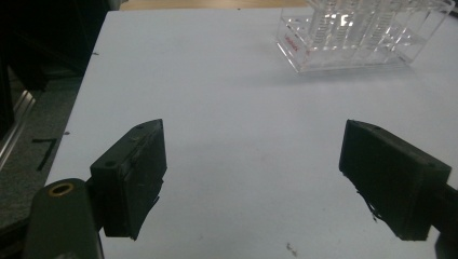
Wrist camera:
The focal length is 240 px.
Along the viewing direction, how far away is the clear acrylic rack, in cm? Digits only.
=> 24.7
